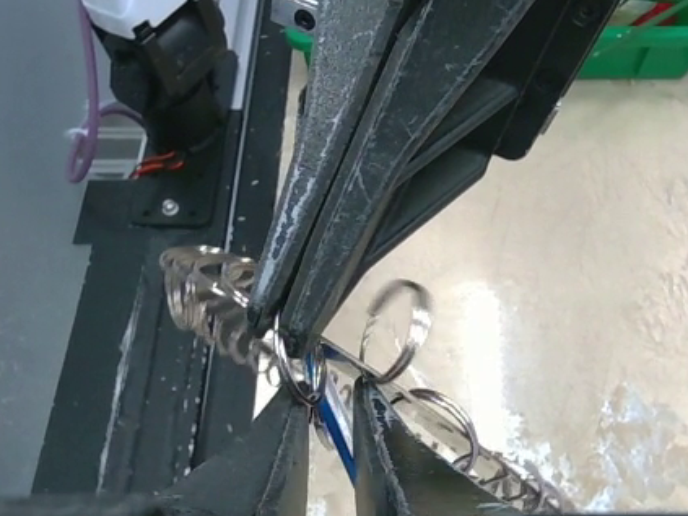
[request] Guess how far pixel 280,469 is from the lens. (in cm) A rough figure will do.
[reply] Depth: 9 centimetres.
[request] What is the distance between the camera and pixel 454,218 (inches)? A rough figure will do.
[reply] Roughly 21 inches from the viewpoint.
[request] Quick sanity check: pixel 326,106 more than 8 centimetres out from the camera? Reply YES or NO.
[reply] YES
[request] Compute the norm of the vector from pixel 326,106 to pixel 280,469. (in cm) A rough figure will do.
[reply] My estimate is 6 centimetres.
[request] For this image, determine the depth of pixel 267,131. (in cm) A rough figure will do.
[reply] Depth: 59 centimetres.
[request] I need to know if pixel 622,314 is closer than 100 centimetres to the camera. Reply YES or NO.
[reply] YES
